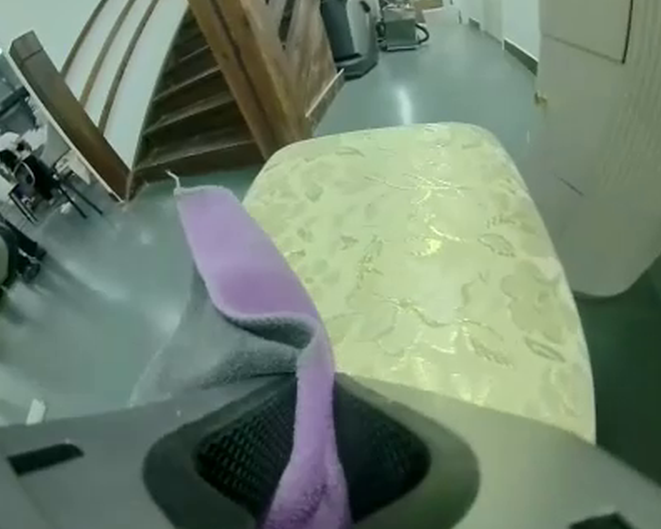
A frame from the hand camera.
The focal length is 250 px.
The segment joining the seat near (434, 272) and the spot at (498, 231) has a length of 5.1cm.
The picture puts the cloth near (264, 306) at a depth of 11.2cm.
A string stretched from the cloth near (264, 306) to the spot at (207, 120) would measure 154.8cm.
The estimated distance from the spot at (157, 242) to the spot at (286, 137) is 78.7cm.
